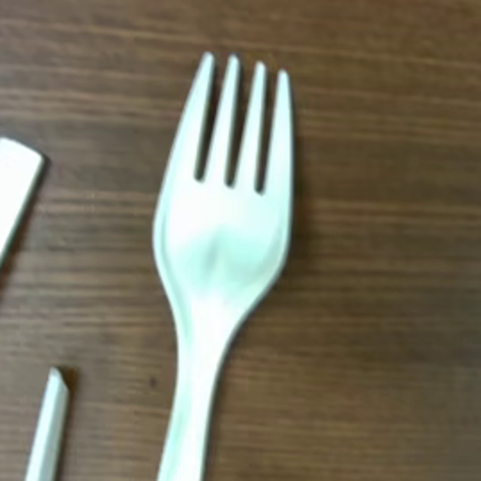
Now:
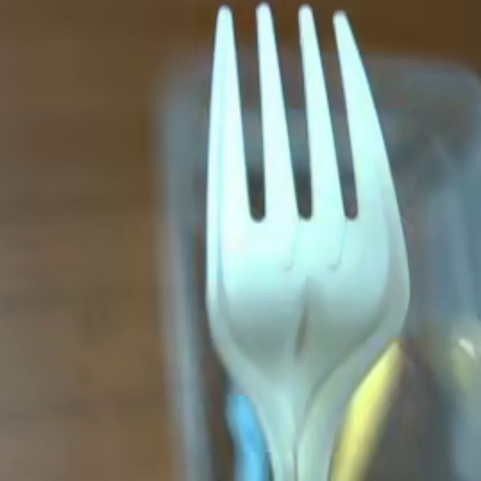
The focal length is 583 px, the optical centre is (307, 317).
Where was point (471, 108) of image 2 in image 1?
out of view
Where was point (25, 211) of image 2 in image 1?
out of view
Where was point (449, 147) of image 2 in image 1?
out of view
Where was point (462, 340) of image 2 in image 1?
out of view
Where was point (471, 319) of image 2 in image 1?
out of view
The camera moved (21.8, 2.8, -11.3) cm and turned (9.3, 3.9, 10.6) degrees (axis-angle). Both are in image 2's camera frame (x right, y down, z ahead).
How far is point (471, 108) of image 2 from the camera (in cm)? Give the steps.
Match in image 1: out of view, so can't triangulate
Depth by eye ≈ 34.8 cm
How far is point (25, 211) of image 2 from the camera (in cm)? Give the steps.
Match in image 1: out of view, so can't triangulate
Depth by eye ≈ 28.0 cm
